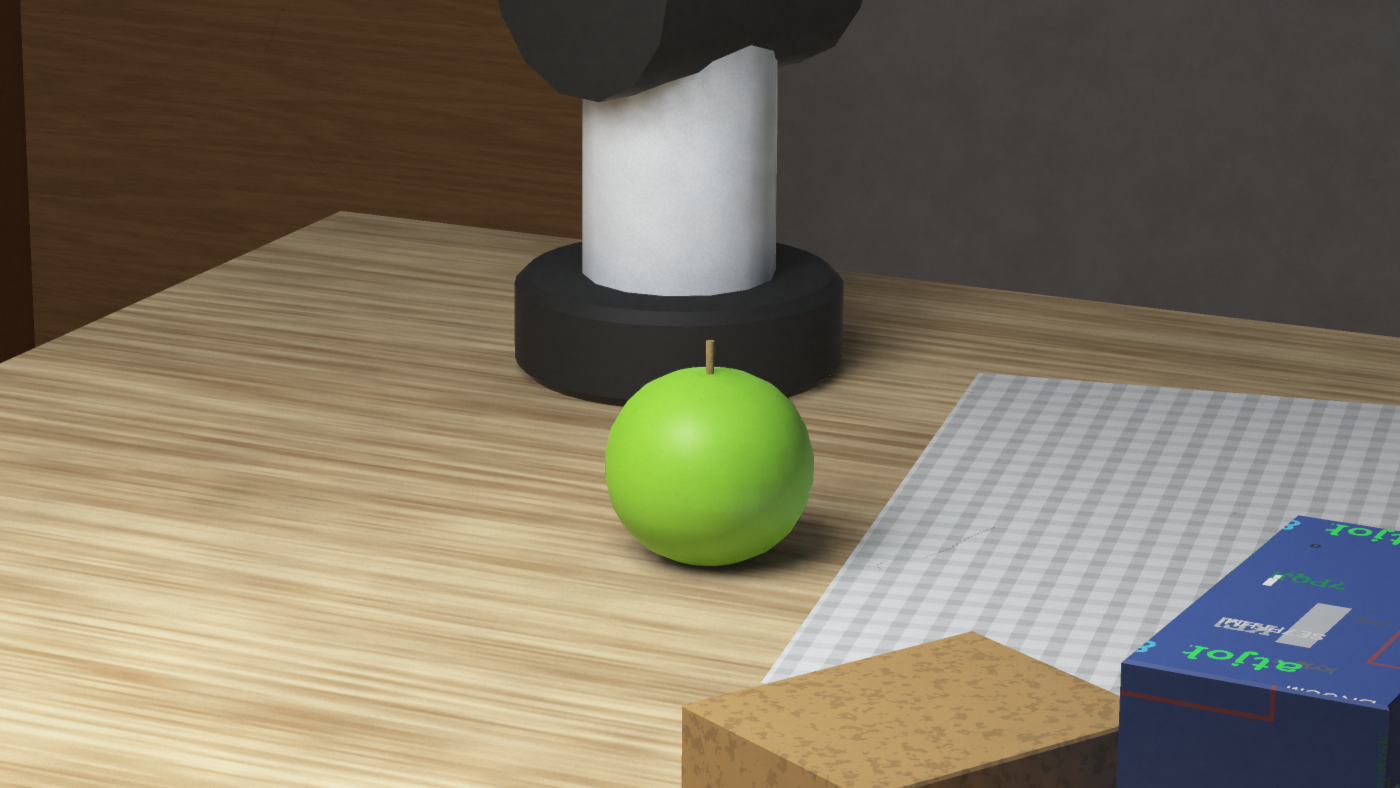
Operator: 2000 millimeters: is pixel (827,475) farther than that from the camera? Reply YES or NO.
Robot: NO
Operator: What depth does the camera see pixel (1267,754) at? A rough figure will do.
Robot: 922 millimeters
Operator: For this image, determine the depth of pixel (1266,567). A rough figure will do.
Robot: 997 millimeters
